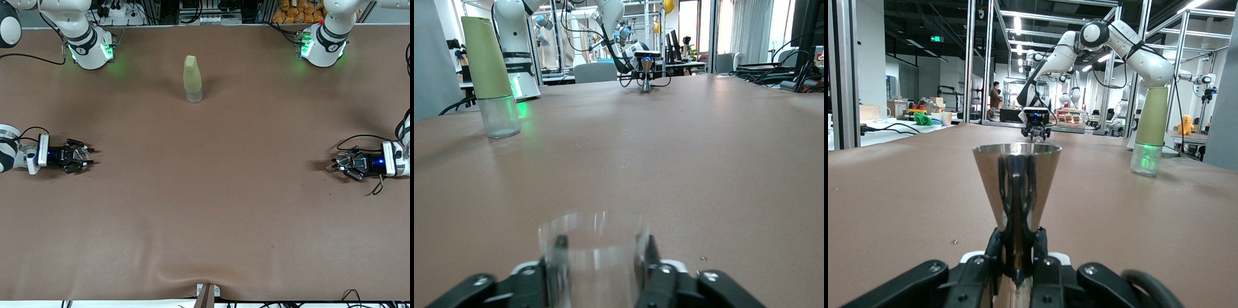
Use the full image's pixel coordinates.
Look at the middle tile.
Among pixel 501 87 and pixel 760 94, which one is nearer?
pixel 501 87

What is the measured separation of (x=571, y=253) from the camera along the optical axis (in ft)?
0.47

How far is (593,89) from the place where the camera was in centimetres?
130.1

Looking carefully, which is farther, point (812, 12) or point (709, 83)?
point (709, 83)

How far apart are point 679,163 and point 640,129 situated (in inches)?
7.46

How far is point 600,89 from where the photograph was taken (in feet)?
4.20

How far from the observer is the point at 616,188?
0.29 meters

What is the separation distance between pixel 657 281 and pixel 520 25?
3.596 feet

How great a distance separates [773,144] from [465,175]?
46.8 cm

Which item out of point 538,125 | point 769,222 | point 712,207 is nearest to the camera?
point 769,222

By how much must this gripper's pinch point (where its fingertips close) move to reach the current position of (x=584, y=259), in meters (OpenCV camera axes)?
(-0.009, -0.002, -0.026)

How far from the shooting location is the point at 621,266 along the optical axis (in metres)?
0.14

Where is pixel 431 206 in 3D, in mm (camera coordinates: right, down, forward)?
(-217, 59, 282)

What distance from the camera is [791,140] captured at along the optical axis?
0.40 m

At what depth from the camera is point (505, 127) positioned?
0.53 m

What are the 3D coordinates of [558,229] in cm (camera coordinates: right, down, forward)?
(-5.6, 6.8, 22.5)

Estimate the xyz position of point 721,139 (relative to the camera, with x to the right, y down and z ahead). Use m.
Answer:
(0.172, -0.026, 0.422)

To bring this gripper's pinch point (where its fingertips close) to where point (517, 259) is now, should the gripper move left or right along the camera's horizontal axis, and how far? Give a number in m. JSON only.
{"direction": "left", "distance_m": 0.070}

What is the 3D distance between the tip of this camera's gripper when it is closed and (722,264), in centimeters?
8.7

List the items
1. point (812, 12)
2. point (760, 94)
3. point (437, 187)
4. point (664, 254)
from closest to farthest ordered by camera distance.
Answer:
1. point (664, 254)
2. point (437, 187)
3. point (760, 94)
4. point (812, 12)

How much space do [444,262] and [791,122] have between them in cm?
58.1

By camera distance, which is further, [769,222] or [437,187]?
[437,187]

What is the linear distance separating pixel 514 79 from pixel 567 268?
1.04 m

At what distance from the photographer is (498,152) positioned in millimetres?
442

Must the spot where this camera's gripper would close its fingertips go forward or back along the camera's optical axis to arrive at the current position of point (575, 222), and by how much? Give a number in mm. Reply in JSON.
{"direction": "forward", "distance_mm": 67}

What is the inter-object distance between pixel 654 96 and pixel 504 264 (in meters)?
0.82

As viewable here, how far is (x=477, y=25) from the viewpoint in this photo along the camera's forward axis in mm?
459
